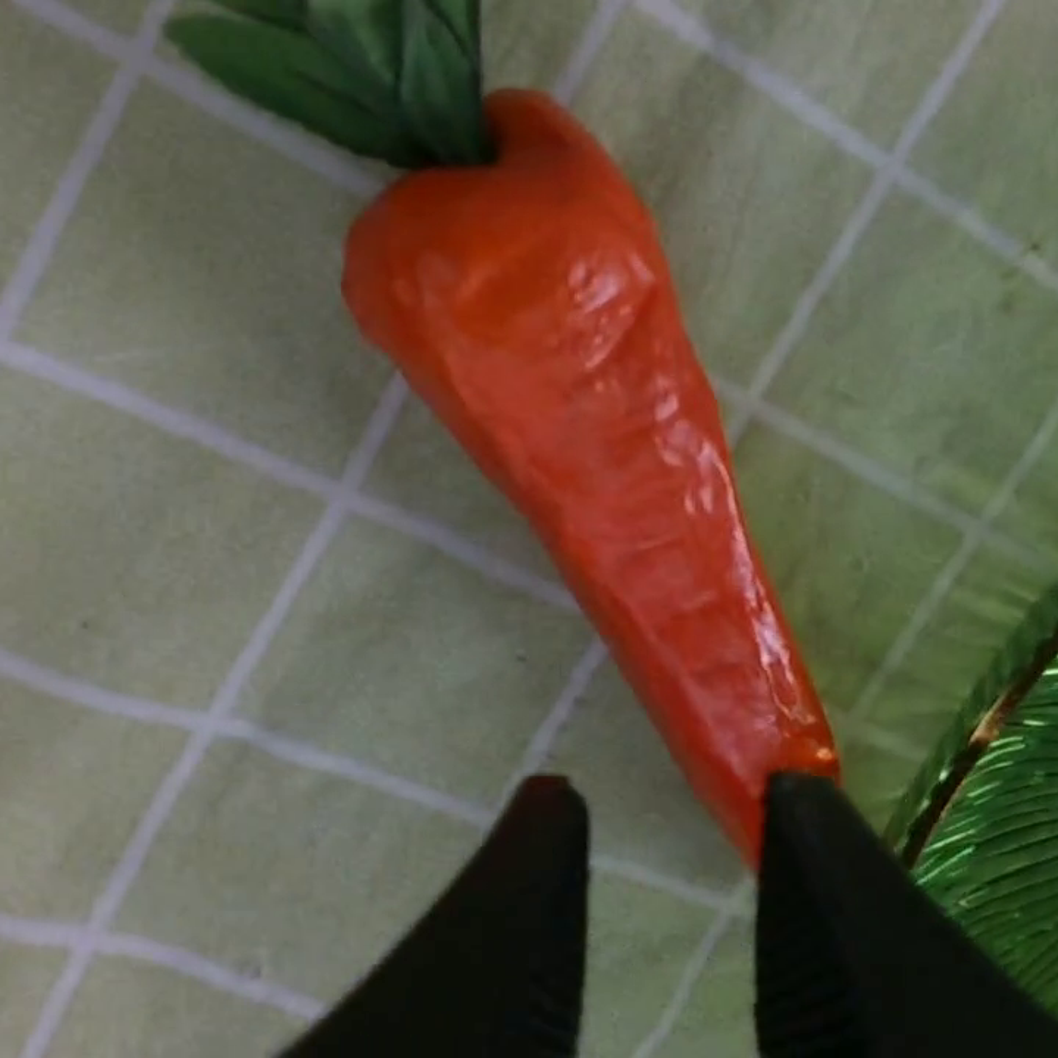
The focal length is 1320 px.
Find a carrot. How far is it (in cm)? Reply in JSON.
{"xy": [506, 284], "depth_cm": 14.9}
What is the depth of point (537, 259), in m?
0.150
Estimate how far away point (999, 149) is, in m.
0.198
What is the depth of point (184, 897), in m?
0.204
